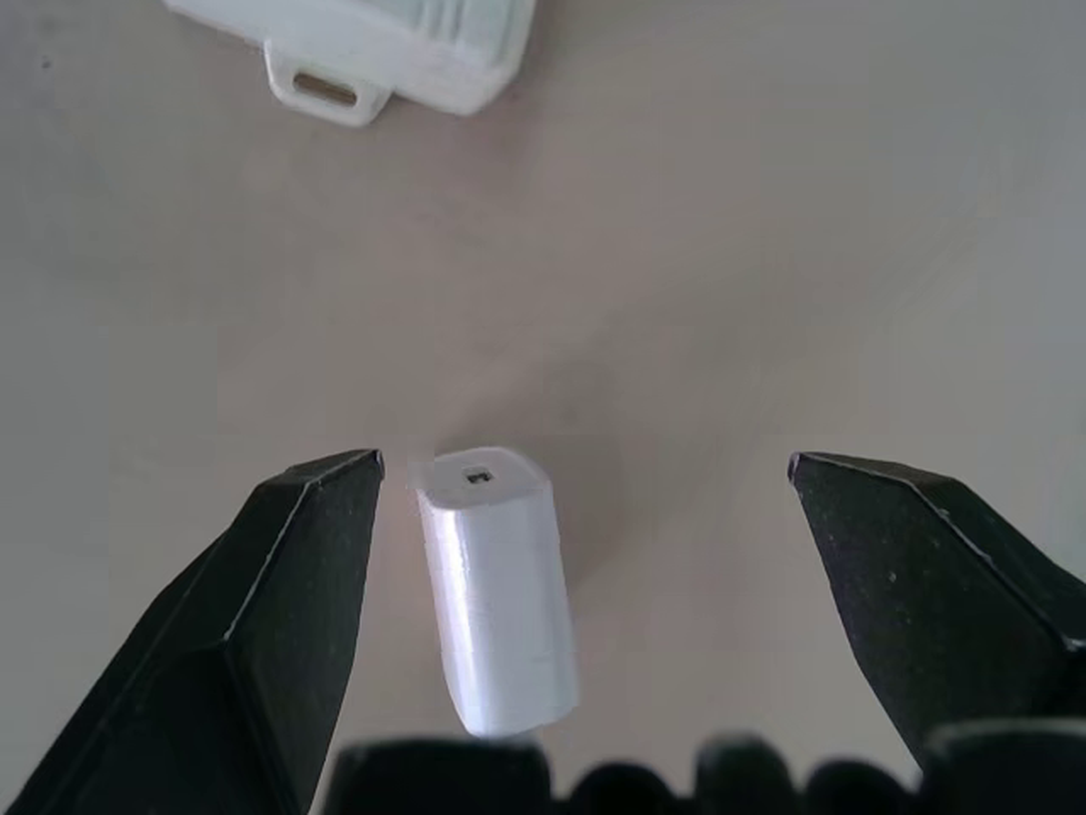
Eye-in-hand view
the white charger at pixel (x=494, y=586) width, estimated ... 25 mm
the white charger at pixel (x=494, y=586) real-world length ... 57 mm
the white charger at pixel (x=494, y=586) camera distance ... 121 mm
